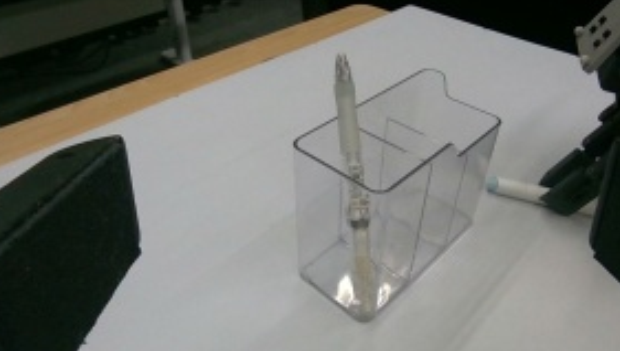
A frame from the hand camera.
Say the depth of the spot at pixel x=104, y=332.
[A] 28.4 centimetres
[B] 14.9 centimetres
A
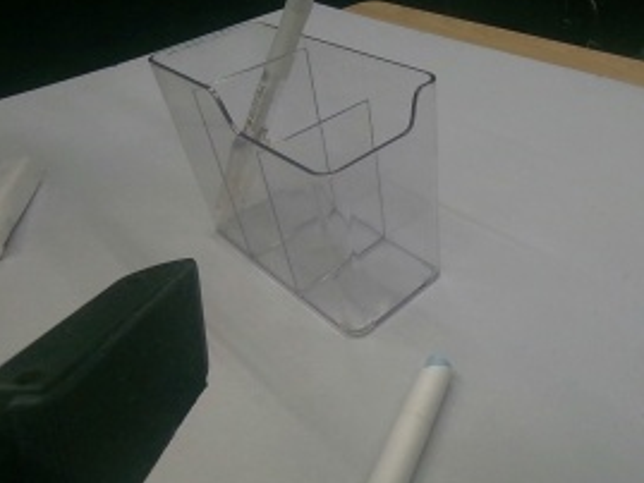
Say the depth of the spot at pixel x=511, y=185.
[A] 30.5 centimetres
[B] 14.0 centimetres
A
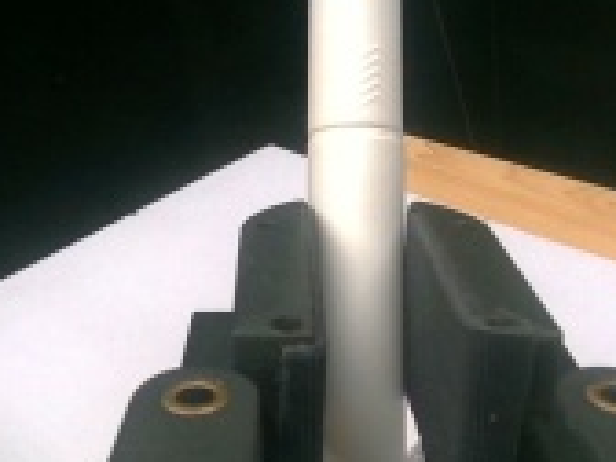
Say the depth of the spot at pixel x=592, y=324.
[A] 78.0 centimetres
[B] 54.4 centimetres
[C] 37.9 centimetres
C
